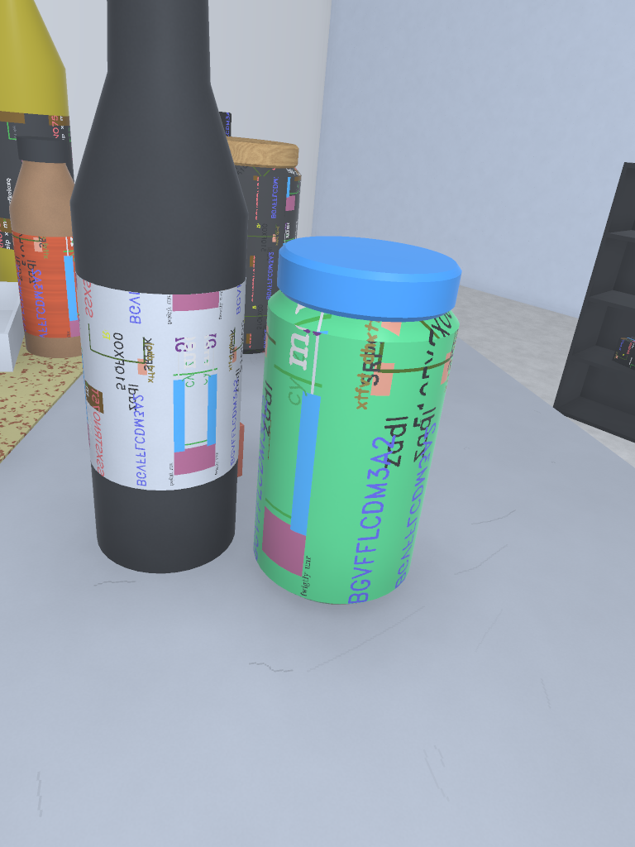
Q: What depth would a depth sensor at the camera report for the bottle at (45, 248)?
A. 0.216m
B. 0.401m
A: B
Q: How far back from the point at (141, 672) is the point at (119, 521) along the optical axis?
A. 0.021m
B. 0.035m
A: B
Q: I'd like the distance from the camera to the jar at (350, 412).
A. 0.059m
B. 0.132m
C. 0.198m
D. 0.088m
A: C
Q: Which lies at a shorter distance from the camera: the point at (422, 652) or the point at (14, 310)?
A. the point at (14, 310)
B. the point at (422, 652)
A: B
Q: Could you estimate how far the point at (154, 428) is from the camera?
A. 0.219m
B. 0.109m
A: A
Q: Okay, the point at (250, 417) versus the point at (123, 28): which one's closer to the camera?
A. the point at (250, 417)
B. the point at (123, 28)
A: B
